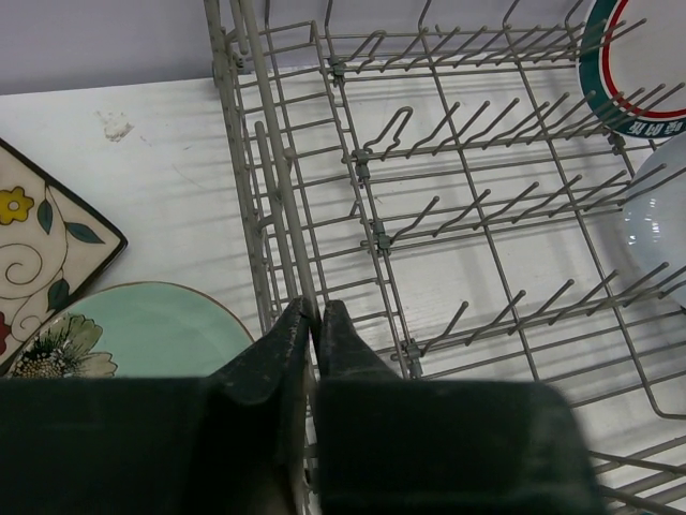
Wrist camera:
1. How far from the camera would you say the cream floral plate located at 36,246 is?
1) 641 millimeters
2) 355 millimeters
2
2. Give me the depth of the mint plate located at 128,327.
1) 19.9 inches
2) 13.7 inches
2
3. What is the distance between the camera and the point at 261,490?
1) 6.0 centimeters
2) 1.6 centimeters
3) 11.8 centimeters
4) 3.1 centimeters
1
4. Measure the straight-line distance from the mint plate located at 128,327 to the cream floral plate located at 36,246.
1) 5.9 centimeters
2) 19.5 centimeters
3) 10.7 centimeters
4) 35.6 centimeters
3
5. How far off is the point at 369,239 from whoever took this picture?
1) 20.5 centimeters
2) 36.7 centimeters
2
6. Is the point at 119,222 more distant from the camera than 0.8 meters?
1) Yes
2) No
2
